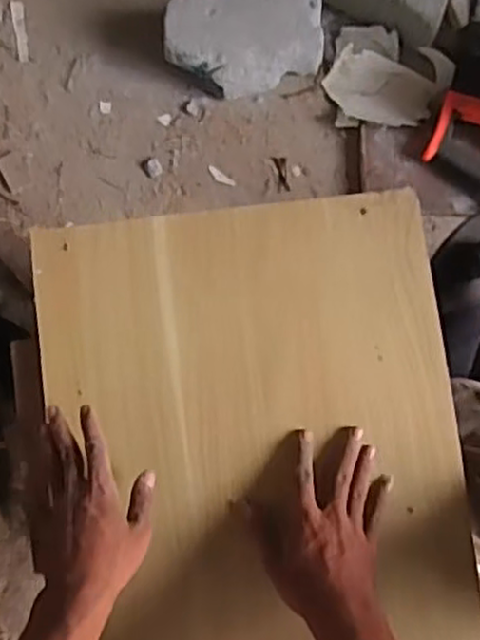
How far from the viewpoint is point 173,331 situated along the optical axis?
67.6cm

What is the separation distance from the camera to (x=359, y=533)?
0.604m

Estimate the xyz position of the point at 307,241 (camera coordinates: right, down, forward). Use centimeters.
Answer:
(6.3, -7.3, 69.6)

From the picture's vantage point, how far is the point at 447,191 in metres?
0.954

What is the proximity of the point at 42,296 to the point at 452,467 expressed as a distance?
41.6 cm

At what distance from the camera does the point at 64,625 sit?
1.549 ft

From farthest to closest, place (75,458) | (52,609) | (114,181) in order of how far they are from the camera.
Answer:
(114,181)
(75,458)
(52,609)

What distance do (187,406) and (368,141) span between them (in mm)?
493

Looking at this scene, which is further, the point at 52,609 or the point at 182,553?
the point at 182,553

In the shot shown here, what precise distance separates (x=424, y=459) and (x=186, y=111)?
57.2 centimetres

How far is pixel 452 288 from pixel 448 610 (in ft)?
1.156

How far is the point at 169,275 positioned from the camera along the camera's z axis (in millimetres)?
682

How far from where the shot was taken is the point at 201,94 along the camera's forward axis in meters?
0.983

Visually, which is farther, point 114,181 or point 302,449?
point 114,181

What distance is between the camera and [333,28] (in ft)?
3.322

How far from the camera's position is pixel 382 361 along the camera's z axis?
679 millimetres

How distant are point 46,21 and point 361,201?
56.1 cm

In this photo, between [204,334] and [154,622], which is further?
[204,334]

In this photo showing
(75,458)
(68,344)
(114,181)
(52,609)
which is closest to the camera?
(52,609)

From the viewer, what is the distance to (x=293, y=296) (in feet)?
2.256

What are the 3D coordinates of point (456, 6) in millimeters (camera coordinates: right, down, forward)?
(286, -416, 1003)

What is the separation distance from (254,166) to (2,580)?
62.1cm

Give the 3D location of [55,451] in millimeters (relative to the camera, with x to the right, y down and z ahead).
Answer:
(-162, 116, 603)
